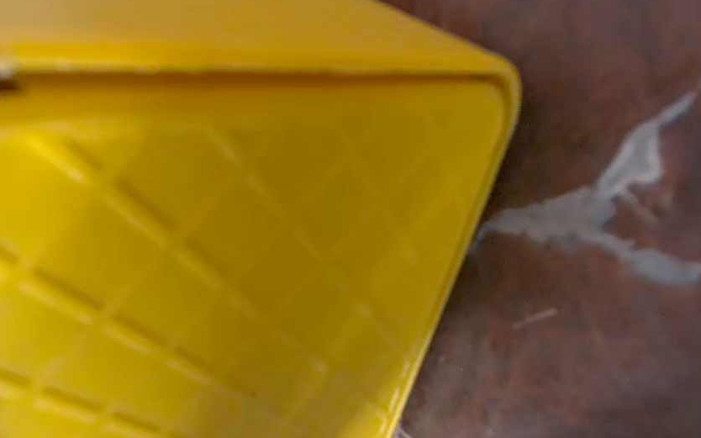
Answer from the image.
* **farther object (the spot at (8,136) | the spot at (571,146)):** spot at (571,146)
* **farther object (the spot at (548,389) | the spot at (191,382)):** spot at (548,389)
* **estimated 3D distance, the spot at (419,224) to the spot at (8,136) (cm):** 5.3
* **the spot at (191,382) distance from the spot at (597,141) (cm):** 6.0
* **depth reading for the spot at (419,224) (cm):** 8.1
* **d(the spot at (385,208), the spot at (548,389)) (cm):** 3.8
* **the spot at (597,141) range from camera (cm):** 7.8
